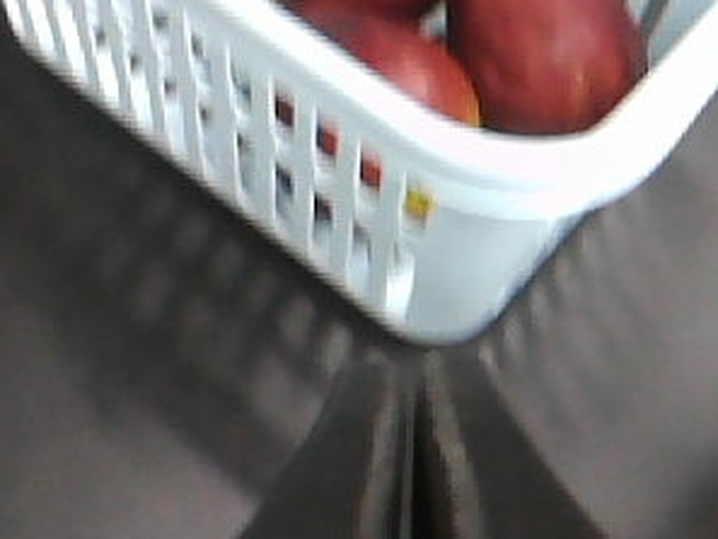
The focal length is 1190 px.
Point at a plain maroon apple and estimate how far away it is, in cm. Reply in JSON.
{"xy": [545, 35], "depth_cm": 41.5}
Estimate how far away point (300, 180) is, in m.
0.374
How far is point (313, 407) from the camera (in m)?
0.405
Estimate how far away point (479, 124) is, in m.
0.441
